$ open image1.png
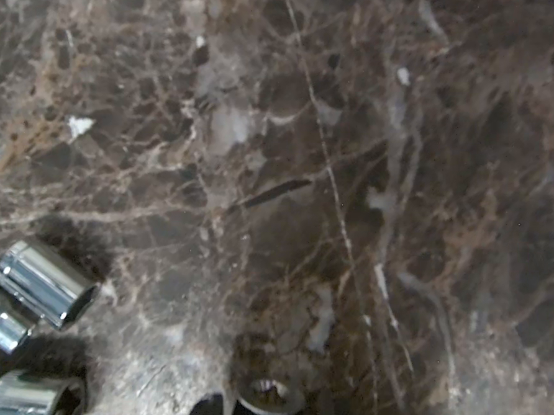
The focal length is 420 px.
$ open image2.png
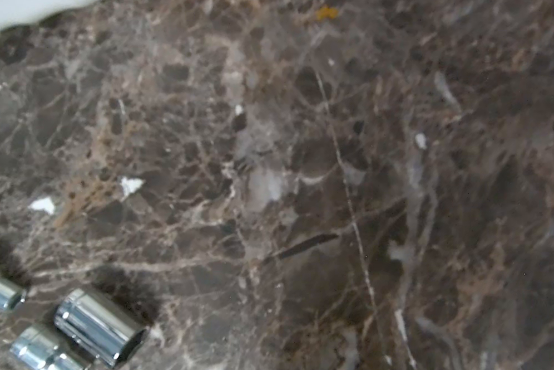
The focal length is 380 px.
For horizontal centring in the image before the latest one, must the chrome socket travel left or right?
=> Right
